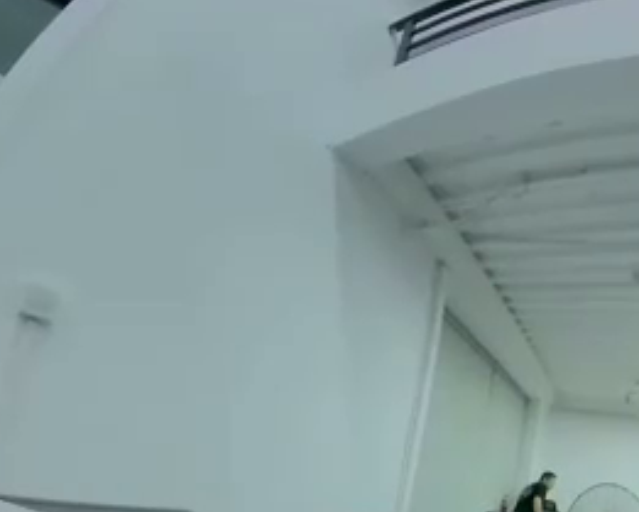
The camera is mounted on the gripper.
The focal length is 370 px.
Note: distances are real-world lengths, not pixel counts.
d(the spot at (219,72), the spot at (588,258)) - 7.9 ft.
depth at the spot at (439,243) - 7.9 ft.
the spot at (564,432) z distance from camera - 13.5 ft.
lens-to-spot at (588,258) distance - 7.3 ft.
